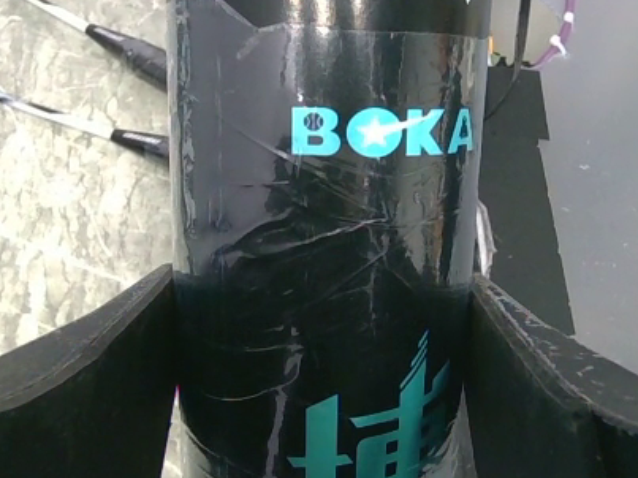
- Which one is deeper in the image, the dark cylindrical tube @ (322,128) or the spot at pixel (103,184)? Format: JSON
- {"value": "spot at pixel (103,184)"}
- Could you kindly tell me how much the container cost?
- Sorry, the photo can't show its price.
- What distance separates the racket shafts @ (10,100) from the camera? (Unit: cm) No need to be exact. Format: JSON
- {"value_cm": 44}
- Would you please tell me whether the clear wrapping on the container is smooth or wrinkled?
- The clear wrapping is wrinkled and creased.
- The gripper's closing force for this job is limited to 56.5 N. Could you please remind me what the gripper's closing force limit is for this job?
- It is 56.5 N.
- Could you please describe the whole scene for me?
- A dark cylindrical container with teal lettering fills the middle of the view, with a black gripper finger on either side of it. Two thin shafts with black cone-shaped ends lie on a mottled grey surface at the left. At the right there is a plain grey area with a black strip beside it, and part of a curved purple item shows at the top.
